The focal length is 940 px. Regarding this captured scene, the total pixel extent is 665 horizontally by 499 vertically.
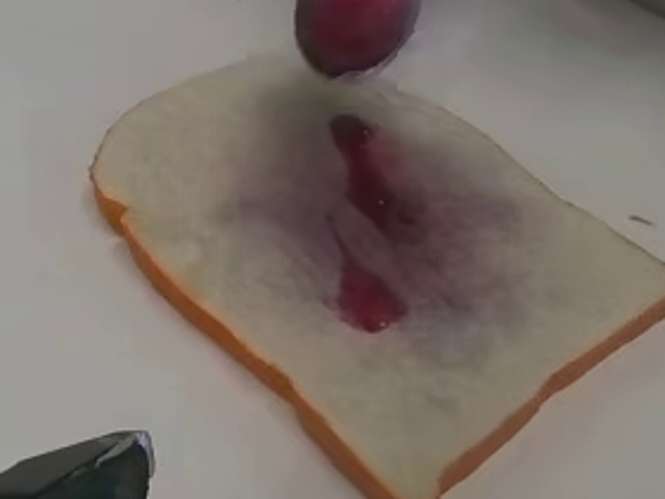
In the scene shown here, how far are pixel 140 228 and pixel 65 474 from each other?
14.5 cm

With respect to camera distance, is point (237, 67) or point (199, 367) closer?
point (199, 367)

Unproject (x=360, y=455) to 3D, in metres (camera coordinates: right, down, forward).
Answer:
(0.006, 0.042, 0.186)

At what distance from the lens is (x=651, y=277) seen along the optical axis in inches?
9.46

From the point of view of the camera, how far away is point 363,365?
0.203 meters

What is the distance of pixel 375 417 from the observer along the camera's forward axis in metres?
0.194

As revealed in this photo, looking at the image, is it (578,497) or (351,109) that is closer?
(578,497)

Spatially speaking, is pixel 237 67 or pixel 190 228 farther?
pixel 237 67

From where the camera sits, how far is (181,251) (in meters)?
0.220

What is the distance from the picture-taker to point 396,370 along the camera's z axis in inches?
8.02

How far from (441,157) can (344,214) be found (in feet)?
0.129

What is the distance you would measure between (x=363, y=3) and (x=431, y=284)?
0.067 meters

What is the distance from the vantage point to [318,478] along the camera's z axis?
19.1cm

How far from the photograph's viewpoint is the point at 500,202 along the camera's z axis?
25.1 centimetres

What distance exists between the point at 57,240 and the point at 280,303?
0.192 ft

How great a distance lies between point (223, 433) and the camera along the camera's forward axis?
0.646 feet

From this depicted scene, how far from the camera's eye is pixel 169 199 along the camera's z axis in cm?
23.2

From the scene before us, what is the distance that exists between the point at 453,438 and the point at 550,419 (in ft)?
0.101

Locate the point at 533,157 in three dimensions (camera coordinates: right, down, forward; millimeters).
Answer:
(60, -27, 285)

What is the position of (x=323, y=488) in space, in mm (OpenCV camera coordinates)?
(-2, 49, 189)

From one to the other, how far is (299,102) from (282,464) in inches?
4.51
